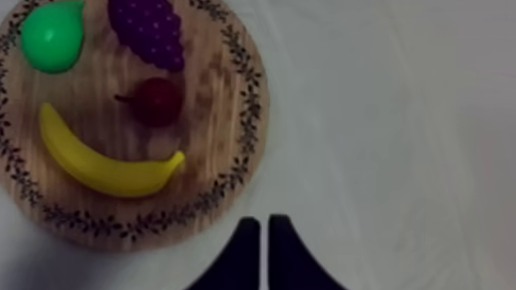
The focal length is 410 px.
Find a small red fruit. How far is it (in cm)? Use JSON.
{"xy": [159, 101], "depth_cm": 36.7}
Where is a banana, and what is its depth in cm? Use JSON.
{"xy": [105, 166], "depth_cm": 33.9}
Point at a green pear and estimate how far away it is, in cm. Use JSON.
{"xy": [52, 33], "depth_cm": 31.9}
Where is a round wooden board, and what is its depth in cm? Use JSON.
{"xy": [251, 103], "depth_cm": 44.1}
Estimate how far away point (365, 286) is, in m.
0.477
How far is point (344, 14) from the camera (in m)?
0.533
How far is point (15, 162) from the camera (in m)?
0.321
